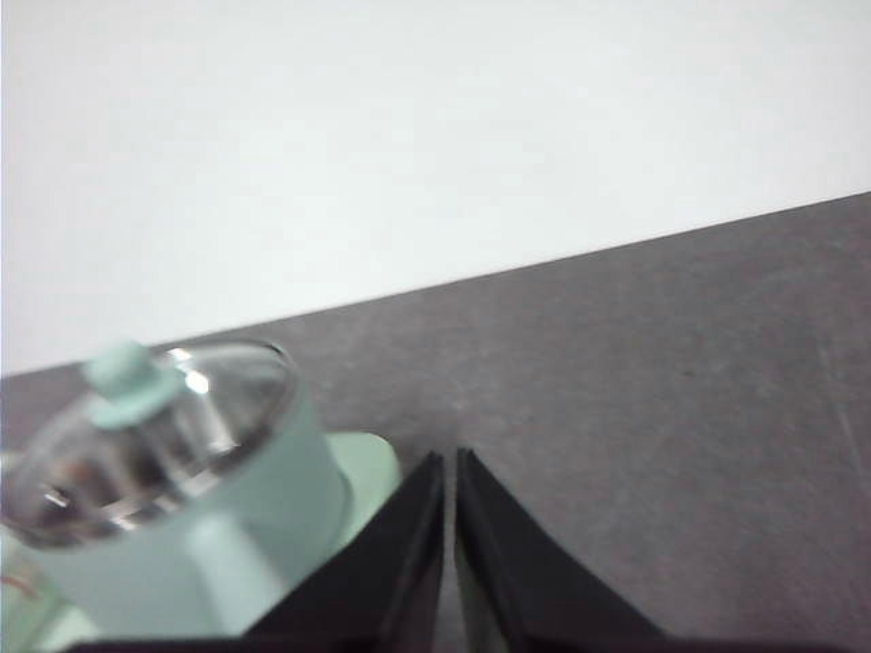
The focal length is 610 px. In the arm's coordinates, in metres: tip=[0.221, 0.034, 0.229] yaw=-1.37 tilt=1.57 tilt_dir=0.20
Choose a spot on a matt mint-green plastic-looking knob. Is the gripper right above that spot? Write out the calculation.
Matt mint-green plastic-looking knob: pixel (134, 387)
Where the gripper would land: below the picture
Offset right in the picture ≈ -0.167 m
Offset up in the picture ≈ 0.170 m
Picture right, in the arm's axes = (cos(yaw), sin(yaw)) = (cos(-1.37), sin(-1.37)) = (0.199, -0.980)
Picture up, in the arm's axes = (-sin(yaw), cos(yaw)) = (0.980, 0.199)
Move = offset right · picture right + offset up · picture up = -0.167 · (0.199, -0.980) + 0.170 · (0.980, 0.199) = (0.133, 0.197) m
Goal = tip + move = (0.221, 0.034) + (0.133, 0.197) = (0.354, 0.231) m
Length of the move = √(0.133² + 0.197²) = 0.238 m
Lined up (within 0.02 m)? 0.238 ≥ 0.02, so no
